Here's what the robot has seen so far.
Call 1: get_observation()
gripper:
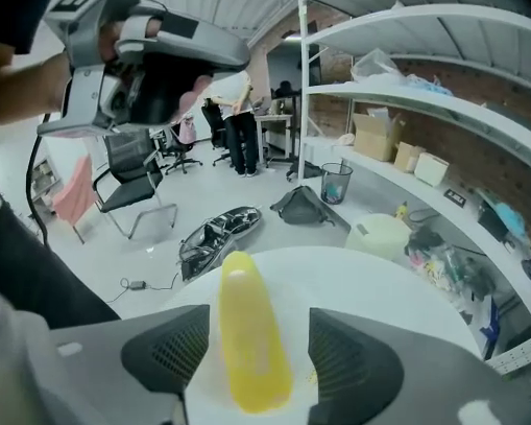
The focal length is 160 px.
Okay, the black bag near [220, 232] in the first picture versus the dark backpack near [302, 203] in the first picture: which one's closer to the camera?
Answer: the black bag
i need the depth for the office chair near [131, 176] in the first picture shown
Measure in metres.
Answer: roughly 1.17 m
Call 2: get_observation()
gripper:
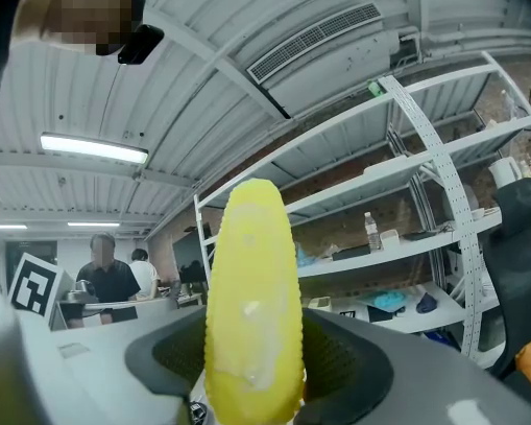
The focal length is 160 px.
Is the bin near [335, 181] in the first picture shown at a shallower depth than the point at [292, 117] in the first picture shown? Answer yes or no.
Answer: yes
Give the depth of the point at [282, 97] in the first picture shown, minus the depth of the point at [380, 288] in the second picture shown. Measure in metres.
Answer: 0.78 m
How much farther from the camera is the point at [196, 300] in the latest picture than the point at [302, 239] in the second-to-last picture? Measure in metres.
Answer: 1.33 m
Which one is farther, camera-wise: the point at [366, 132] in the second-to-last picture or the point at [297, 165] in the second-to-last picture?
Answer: the point at [297, 165] in the second-to-last picture
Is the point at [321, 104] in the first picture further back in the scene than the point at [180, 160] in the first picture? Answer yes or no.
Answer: no
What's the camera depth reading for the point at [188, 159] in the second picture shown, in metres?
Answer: roughly 2.26 m
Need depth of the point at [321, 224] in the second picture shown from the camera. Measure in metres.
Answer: roughly 1.45 m
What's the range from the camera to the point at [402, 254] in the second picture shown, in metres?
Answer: roughly 0.61 m
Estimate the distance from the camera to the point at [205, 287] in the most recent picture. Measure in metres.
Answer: roughly 2.05 m
